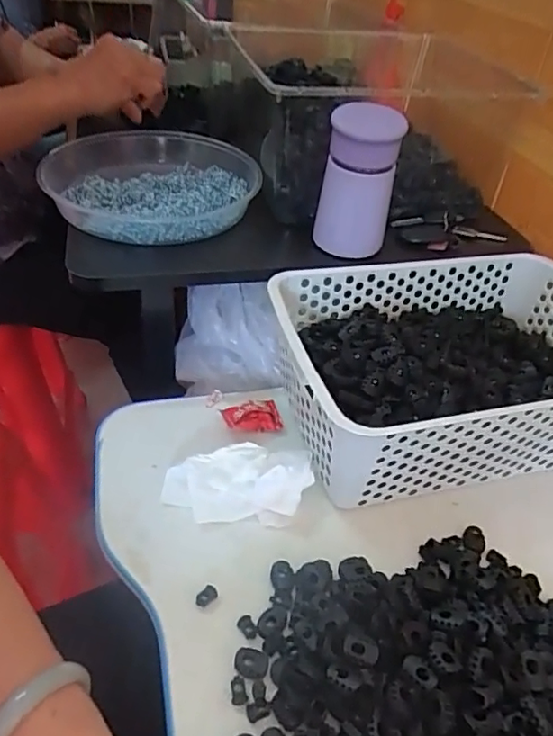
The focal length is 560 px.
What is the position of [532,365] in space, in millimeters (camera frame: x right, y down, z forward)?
(246, -2, 533)

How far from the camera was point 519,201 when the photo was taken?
2.267 ft

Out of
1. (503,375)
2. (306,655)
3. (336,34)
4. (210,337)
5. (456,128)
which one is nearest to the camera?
(306,655)

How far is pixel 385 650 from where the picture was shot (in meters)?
0.344

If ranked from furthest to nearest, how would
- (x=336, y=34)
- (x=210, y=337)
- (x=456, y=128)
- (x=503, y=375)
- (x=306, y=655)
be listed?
(x=336, y=34), (x=456, y=128), (x=210, y=337), (x=503, y=375), (x=306, y=655)

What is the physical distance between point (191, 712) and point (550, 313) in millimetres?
499

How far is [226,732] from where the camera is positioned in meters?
0.331

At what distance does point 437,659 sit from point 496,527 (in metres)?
0.157

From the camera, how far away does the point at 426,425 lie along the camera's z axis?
15.06 inches

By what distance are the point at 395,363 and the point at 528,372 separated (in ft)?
0.515

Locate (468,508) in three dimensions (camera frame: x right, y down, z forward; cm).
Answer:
(16.2, 11.8, 46.8)

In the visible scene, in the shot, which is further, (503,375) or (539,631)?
(503,375)

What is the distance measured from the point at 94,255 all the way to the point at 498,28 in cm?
63.1

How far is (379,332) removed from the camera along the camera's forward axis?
50.2cm

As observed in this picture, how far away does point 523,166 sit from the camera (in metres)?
0.669

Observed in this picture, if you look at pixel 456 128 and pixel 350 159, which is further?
pixel 456 128

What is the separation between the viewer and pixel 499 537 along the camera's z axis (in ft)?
1.470

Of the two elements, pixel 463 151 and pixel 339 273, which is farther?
pixel 463 151

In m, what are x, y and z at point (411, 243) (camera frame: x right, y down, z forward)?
(0.150, -0.139, 0.620)

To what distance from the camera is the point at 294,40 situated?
1.049m

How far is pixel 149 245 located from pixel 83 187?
15.1 centimetres

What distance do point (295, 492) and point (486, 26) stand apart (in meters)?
0.740

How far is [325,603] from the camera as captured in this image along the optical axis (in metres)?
0.377
